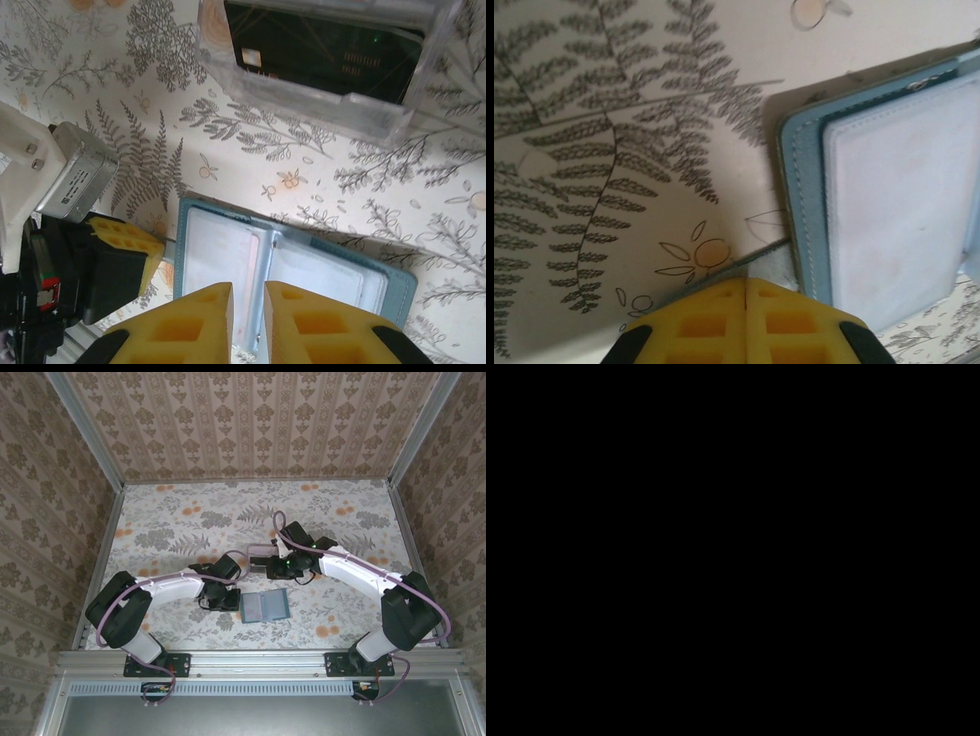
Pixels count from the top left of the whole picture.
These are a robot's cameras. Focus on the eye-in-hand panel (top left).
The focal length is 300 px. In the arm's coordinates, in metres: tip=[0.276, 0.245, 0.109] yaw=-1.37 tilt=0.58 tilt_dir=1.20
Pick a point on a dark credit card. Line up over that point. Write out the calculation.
Dark credit card: at (326, 53)
Spot straight below the gripper: (324, 220)
Error right in the image ≈ 0.009 m
Error up in the image ≈ 0.085 m
Image right, in the arm's axes = (cos(yaw), sin(yaw)) = (cos(-1.37), sin(-1.37)) = (0.199, -0.980)
Image up, in the arm's axes = (-sin(yaw), cos(yaw)) = (0.980, 0.199)
Move = error right * image right + error up * image up = 0.009 * (0.199, -0.980) + 0.085 * (0.980, 0.199) = (0.085, 0.008) m
Goal = tip + move = (0.276, 0.245) + (0.085, 0.008) = (0.361, 0.253) m
Length of the move = sqrt(0.085^2 + 0.008^2) = 0.085 m
Lined up before moving (within 0.02 m)? 0.085 >= 0.02, so no
